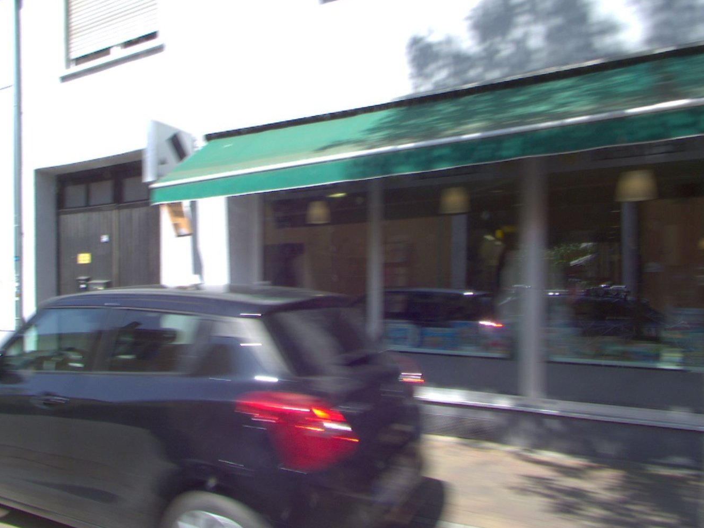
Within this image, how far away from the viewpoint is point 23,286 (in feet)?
26.5

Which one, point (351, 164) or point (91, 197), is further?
point (91, 197)

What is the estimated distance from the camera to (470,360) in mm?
5269

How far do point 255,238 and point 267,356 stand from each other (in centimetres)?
393

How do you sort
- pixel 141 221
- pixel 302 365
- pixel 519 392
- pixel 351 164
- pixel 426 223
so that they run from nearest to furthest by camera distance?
pixel 302 365
pixel 351 164
pixel 519 392
pixel 141 221
pixel 426 223

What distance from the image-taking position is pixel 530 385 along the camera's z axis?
4.99 meters

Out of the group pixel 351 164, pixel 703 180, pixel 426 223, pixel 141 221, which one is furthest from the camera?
pixel 426 223

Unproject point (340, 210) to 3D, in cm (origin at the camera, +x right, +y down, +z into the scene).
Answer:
(-26, -103, 1071)

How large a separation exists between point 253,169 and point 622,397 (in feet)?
12.5

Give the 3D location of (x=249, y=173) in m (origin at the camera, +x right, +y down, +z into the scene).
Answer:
(-0.98, -0.83, 4.96)

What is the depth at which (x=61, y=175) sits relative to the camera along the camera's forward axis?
8.30 m

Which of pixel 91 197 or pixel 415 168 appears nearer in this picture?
pixel 415 168

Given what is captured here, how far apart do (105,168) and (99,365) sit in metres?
6.16

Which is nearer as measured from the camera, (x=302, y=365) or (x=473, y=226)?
(x=302, y=365)

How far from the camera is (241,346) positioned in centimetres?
246

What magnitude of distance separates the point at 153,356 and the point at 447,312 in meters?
7.33

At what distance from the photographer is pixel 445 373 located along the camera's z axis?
17.3 feet

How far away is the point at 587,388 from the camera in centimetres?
481

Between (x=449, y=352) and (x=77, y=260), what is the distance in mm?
6287

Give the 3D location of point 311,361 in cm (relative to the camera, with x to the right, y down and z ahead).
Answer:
(-21, 48, 266)

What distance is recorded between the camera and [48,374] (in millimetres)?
3314

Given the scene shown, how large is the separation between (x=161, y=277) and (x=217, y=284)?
1.47 metres

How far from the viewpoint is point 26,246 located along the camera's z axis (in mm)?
8102
